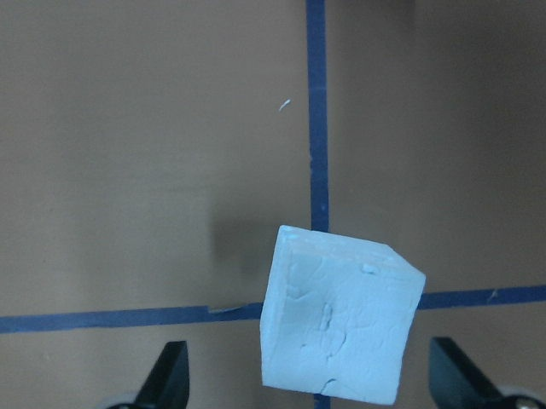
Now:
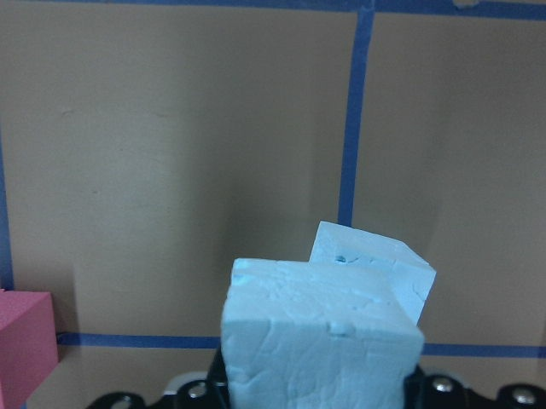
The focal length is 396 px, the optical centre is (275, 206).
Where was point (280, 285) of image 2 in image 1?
moved
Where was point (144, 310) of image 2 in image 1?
out of view
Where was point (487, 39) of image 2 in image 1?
out of view
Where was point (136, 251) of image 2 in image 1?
out of view
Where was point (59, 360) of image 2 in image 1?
out of view
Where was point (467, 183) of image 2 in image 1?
out of view
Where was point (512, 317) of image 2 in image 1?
out of view
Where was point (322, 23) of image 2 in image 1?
out of view
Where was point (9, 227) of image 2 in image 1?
out of view
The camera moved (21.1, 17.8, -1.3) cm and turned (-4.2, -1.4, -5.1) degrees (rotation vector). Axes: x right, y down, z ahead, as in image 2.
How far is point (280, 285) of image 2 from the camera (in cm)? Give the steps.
Match in image 1: it moved, so can't triangulate
Estimated depth ≈ 13.8 cm
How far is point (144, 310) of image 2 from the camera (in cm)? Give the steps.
Match in image 1: out of view, so can't triangulate
Estimated depth ≈ 29.0 cm
